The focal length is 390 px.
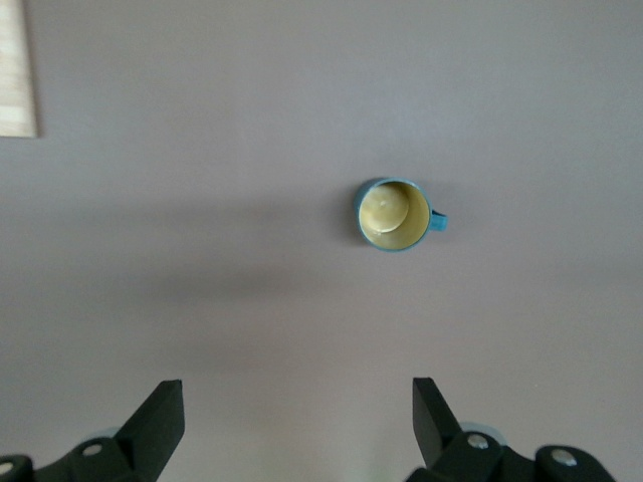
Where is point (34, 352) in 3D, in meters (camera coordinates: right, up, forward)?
(-0.422, -0.161, 0.562)

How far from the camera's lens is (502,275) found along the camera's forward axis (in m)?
0.539

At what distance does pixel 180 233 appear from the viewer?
0.526 metres

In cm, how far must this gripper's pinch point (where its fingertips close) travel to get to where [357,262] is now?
37.7

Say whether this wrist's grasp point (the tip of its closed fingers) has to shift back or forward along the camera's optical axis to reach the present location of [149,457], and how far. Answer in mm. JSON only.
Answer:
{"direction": "back", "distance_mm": 44}

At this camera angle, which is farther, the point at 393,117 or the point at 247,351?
the point at 247,351

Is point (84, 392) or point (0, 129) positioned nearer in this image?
point (0, 129)

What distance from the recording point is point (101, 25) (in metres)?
0.471

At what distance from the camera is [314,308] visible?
549 mm

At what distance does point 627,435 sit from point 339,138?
0.626 meters

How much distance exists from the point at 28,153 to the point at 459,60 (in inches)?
22.25

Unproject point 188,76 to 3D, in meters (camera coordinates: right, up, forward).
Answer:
(-0.170, 0.208, 0.484)

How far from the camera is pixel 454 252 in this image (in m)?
0.532

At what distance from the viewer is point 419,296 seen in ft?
1.790

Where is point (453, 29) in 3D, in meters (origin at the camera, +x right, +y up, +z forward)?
(0.159, 0.261, 0.472)

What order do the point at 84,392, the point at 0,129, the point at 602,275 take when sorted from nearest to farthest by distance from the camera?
1. the point at 0,129
2. the point at 602,275
3. the point at 84,392

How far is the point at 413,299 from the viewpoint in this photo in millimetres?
546

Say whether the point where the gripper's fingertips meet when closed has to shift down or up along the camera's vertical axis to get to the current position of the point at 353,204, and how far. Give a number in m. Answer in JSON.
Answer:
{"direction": "up", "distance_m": 0.111}

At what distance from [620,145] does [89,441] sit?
626 millimetres

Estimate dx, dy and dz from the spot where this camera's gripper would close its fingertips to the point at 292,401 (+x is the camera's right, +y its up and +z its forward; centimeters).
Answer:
(-3.6, -17.8, 41.6)

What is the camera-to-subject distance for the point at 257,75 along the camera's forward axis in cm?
48.4

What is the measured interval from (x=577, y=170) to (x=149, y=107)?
56.2 centimetres

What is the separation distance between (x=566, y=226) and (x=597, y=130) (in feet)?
0.422

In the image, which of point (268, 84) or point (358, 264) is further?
point (358, 264)

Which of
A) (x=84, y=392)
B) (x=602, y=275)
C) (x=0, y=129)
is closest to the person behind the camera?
(x=0, y=129)

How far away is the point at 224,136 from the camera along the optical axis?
49.9cm

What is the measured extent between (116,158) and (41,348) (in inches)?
12.02
